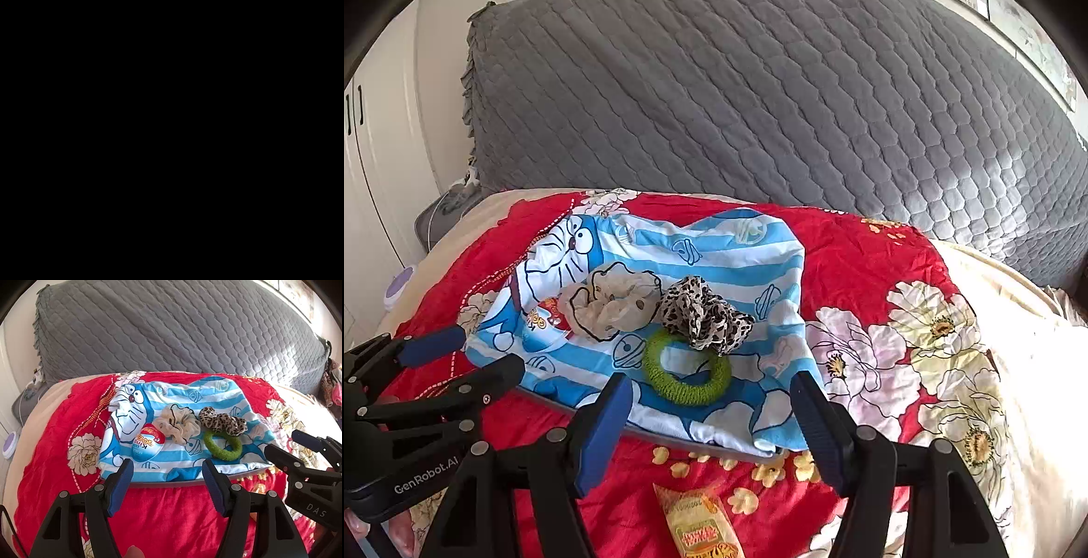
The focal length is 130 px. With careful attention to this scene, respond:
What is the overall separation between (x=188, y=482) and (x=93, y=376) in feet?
1.69

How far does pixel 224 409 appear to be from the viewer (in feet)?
1.03

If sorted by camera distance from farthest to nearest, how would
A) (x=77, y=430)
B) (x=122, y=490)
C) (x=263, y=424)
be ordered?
(x=77, y=430), (x=263, y=424), (x=122, y=490)

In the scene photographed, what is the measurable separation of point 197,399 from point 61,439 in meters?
0.34

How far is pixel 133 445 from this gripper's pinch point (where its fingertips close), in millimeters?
98

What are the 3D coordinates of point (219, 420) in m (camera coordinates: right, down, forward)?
(0.092, -0.011, 0.228)

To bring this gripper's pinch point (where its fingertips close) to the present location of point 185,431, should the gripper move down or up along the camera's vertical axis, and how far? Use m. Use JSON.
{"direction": "up", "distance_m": 0.025}

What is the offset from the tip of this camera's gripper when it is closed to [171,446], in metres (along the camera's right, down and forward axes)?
(0.005, 0.004, 0.118)

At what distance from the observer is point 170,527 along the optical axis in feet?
0.51

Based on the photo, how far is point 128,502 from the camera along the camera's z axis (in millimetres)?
183

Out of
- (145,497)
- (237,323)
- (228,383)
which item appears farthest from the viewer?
(237,323)

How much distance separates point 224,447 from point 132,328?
0.50 metres

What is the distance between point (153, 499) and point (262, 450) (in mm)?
216

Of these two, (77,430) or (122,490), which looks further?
(77,430)

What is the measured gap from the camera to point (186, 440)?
8.16 inches

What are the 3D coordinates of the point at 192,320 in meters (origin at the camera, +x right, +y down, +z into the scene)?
(0.089, -0.402, 0.378)

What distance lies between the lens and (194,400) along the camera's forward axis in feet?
1.07

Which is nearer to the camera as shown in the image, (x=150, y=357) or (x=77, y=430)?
(x=77, y=430)

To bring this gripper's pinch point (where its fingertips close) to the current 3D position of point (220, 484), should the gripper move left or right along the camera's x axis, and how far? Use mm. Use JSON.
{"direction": "right", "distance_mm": 36}

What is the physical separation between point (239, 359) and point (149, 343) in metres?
0.40

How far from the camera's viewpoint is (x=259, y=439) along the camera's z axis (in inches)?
8.40

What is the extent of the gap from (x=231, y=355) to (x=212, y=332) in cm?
13.6

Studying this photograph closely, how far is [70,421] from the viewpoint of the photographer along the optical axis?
267 millimetres

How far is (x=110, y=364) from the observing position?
1.508 feet

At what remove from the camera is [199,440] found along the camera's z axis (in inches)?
10.11

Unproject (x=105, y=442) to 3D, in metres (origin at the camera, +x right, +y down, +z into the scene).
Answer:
(-0.108, 0.027, 0.202)

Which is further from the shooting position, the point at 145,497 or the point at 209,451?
the point at 209,451
